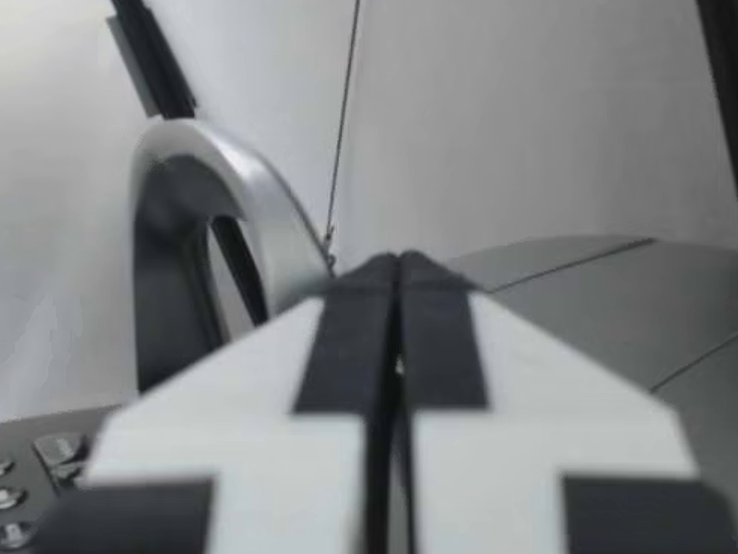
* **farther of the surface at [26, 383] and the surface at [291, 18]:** the surface at [26, 383]
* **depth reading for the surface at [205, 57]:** 684 mm
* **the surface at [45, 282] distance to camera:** 833 mm
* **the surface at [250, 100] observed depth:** 653 mm
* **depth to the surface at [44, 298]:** 839 mm
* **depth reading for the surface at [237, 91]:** 666 mm
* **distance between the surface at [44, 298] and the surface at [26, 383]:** 86 mm
